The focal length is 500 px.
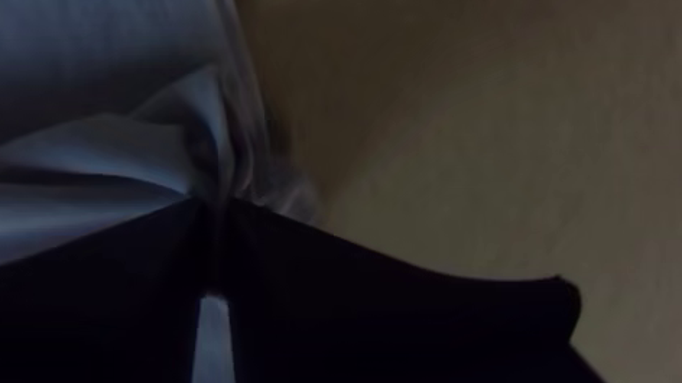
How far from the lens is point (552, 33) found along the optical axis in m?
0.146

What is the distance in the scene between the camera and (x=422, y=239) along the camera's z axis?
0.514 ft

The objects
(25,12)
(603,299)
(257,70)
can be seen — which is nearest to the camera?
(25,12)

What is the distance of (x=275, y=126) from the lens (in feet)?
0.439

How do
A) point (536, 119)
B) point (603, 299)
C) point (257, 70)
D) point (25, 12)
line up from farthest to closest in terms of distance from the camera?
point (603, 299), point (536, 119), point (257, 70), point (25, 12)

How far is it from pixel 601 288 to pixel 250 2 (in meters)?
0.178

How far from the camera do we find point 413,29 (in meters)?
0.134

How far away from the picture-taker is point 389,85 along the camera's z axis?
13.8cm

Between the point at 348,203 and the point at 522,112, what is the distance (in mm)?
62

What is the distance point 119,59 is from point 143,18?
0.012 m

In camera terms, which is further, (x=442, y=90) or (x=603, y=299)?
(x=603, y=299)

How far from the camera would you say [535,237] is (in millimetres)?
169

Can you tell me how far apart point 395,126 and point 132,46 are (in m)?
0.076

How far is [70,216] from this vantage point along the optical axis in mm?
110

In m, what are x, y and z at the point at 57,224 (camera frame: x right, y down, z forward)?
(-0.069, 0.011, 0.110)

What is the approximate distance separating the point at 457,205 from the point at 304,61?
0.067m

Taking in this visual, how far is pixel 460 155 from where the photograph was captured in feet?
0.493

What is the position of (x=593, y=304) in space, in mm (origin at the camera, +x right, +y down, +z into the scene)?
(109, 53, 190)

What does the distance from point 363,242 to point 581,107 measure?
8.7 centimetres

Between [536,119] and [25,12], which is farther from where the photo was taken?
[536,119]

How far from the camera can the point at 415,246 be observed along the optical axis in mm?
157

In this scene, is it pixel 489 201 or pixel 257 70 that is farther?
pixel 489 201

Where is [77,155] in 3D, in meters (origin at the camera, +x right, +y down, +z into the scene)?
(-0.062, -0.007, 0.107)
